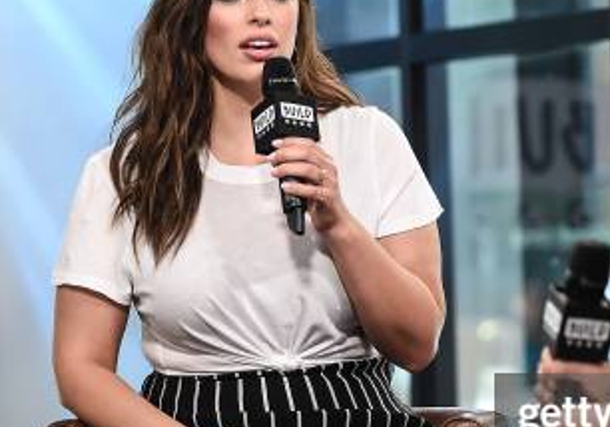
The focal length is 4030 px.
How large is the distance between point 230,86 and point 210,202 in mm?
207

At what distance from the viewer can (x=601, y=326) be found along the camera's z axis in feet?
12.7

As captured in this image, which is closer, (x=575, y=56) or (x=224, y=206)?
(x=224, y=206)

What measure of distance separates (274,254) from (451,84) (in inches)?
160

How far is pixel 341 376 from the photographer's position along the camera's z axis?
19.3ft

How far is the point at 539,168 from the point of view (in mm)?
9674

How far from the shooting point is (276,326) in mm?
5859

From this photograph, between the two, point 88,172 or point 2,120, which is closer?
point 88,172

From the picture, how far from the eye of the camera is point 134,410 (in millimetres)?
5759

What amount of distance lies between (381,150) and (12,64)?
3654 mm

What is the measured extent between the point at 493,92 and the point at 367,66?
450 millimetres

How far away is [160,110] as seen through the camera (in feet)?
20.0

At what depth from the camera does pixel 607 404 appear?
3.85 m

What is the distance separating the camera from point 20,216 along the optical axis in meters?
9.66

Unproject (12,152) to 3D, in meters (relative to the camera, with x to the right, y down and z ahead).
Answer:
(-0.70, -0.14, 9.62)

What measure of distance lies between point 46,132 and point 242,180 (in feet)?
12.5

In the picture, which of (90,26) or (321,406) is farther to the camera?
(90,26)

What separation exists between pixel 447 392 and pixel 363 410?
13.5 feet

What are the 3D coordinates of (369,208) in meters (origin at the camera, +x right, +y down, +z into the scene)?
(0.10, -0.01, 5.98)

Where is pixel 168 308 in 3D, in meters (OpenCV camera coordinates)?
(-0.20, 0.14, 5.87)

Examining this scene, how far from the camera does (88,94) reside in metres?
9.97
